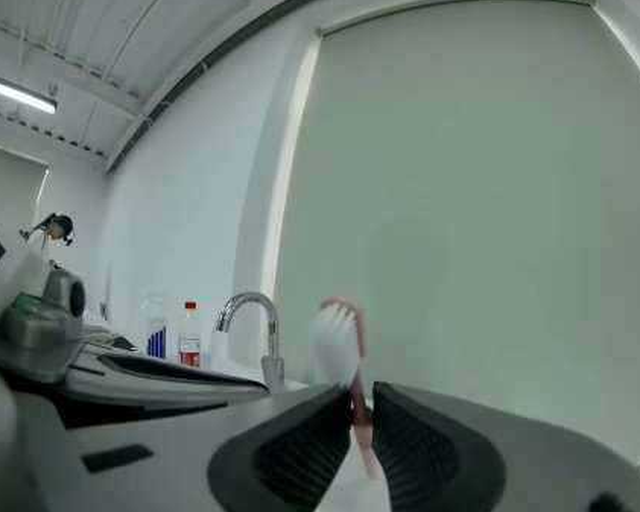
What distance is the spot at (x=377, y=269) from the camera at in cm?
64.4
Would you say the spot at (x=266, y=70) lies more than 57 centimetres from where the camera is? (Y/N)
Y
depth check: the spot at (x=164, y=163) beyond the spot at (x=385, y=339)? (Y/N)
Y
